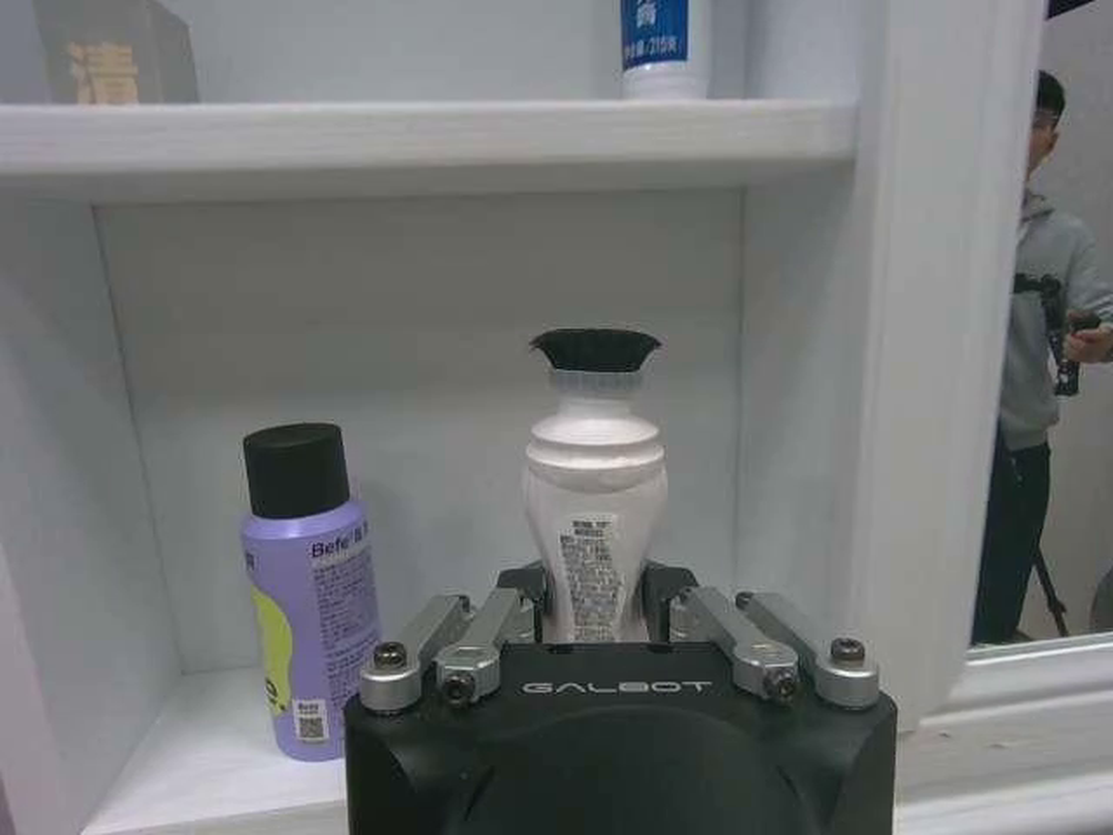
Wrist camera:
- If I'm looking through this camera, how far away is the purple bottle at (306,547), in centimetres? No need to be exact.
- roughly 23 cm
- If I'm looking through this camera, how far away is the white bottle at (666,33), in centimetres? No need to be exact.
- roughly 25 cm
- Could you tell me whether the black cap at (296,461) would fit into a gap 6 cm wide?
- yes
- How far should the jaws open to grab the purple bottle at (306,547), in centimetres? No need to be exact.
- roughly 4 cm
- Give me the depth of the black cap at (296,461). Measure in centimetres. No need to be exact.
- roughly 23 cm
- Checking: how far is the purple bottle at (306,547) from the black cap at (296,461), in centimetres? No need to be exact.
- roughly 3 cm
